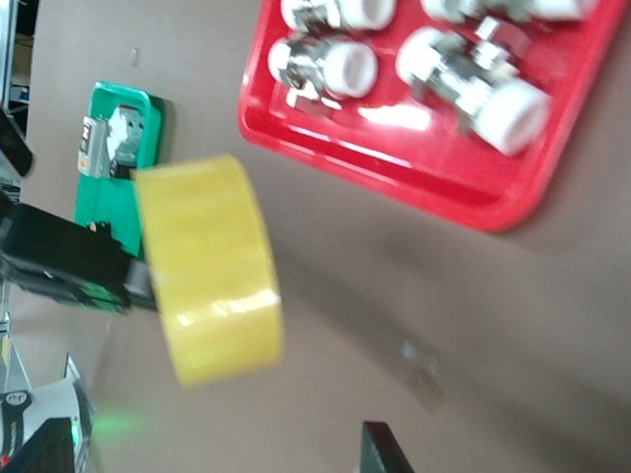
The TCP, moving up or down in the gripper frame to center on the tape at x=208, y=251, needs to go 2.1 inches up.
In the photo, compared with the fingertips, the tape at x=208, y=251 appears higher.
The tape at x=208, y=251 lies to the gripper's left.
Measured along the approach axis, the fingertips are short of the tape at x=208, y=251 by 2.7 inches.
